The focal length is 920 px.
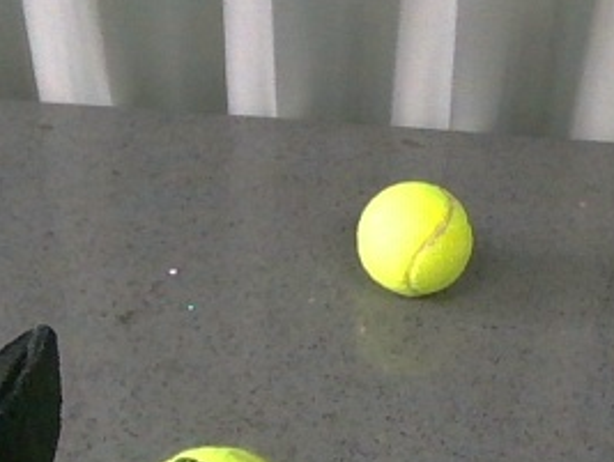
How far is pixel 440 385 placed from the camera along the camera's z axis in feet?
1.581

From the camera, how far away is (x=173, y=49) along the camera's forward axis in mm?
722

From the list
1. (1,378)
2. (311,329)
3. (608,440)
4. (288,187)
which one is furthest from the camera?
(288,187)

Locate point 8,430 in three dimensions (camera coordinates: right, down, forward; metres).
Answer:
(-0.028, 0.018, 0.087)

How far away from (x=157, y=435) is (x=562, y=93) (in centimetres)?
42.3

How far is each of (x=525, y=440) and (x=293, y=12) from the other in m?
0.361

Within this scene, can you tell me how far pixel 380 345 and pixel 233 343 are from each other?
0.080 m

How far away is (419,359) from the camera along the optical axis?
0.498 metres

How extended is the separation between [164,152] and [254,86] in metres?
0.091

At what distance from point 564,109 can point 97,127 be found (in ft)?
1.188

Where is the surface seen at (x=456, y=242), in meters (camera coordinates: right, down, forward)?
(0.085, 0.006, 0.518)

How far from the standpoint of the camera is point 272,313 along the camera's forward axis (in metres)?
0.526

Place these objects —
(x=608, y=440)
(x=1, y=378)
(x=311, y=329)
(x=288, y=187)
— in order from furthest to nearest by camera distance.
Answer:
(x=288, y=187) → (x=311, y=329) → (x=608, y=440) → (x=1, y=378)

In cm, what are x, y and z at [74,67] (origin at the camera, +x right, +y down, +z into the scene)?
(-18.1, -12.8, 71.8)

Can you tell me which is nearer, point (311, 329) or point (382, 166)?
point (311, 329)

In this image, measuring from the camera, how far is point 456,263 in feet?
1.719

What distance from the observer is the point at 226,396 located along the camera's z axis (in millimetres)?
473

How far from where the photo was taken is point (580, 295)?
54.8cm

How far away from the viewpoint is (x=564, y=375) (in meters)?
0.490

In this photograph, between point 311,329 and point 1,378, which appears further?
point 311,329

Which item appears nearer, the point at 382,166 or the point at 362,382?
the point at 362,382

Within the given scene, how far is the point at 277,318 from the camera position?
525mm

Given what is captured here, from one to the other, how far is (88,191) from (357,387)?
25.3cm
